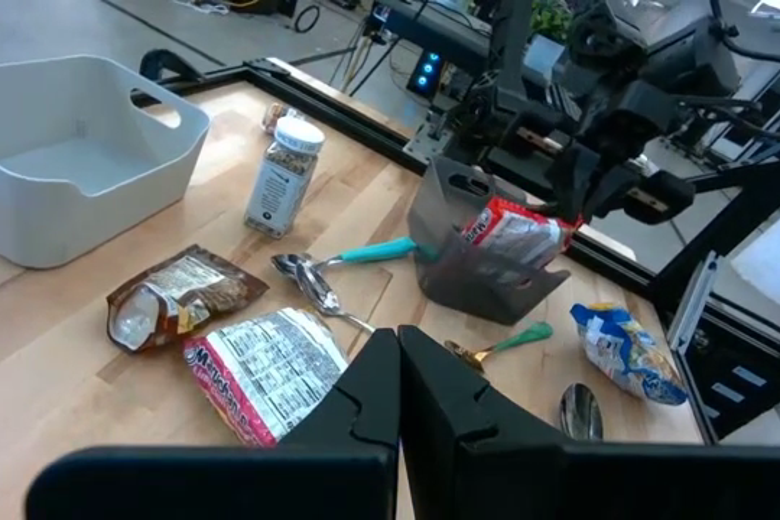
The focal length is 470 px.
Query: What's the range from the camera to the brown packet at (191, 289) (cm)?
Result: 35.0 cm
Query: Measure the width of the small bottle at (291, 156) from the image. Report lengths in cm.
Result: 4.6 cm
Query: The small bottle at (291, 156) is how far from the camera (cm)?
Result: 41.1 cm
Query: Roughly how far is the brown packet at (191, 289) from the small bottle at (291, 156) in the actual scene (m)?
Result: 0.145 m
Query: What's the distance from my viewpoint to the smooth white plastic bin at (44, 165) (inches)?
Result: 16.1 in
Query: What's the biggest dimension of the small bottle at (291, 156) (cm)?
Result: 11.3 cm
